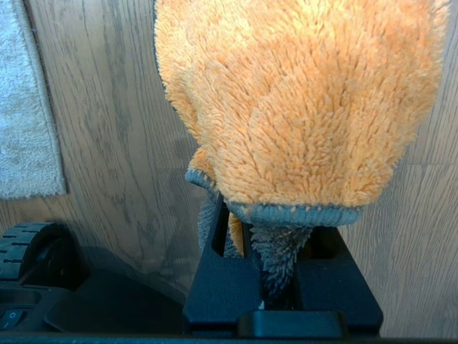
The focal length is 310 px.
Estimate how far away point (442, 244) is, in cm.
51.6
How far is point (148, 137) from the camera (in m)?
0.457
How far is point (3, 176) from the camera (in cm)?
46.4
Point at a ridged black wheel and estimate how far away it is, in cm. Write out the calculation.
Position in the image: (26, 239)
Edge pixels: (4, 233), (33, 266)
Size in pixels = √((33 - 4)² + (266 - 233)²) = 44 px
Real size ≈ 6.5 cm
Depth = focal length · real size / size in pixels = 310 · 6.5 / 44 = 45.8 cm
